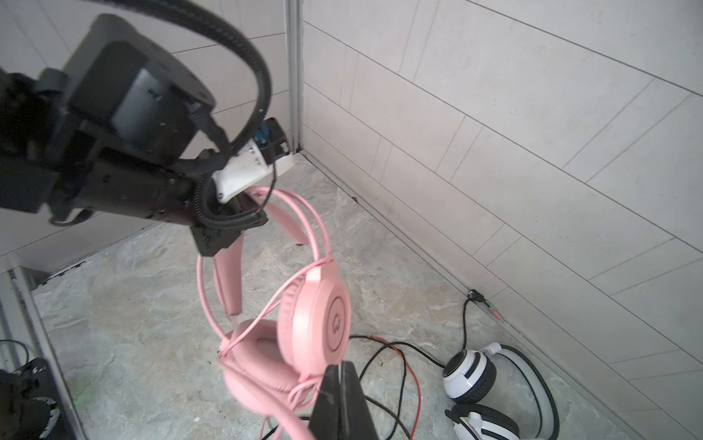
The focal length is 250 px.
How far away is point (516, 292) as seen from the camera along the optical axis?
22.17 inches

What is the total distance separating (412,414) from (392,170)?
1.675 feet

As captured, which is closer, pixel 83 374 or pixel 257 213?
pixel 257 213

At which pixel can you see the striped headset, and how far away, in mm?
(471, 377), 431 mm

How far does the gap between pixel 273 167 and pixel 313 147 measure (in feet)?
2.037

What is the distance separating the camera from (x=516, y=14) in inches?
13.56

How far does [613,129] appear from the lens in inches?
13.15

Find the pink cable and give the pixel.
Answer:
(289,426)

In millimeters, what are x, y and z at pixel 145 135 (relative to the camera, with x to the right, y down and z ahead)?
(-135, -67, 173)

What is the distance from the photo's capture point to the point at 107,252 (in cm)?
57.4

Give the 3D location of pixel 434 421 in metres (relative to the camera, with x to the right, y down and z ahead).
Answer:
(0.183, 0.328, 0.470)

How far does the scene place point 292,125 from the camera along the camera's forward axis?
816 mm

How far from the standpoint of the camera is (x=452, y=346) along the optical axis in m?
0.550

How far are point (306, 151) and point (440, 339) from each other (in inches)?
26.72

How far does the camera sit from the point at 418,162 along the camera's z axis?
578 millimetres

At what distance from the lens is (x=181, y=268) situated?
1.861ft

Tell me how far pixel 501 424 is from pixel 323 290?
1.276 feet

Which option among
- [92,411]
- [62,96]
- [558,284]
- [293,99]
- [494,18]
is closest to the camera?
[62,96]

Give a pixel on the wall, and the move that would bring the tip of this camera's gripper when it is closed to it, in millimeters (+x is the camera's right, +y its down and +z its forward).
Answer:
(494, 152), offset (287, -194, 357)

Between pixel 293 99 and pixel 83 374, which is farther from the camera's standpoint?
pixel 293 99

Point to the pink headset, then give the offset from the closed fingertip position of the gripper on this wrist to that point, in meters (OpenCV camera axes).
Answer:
(327, 323), offset (-0.011, 0.031, 0.154)
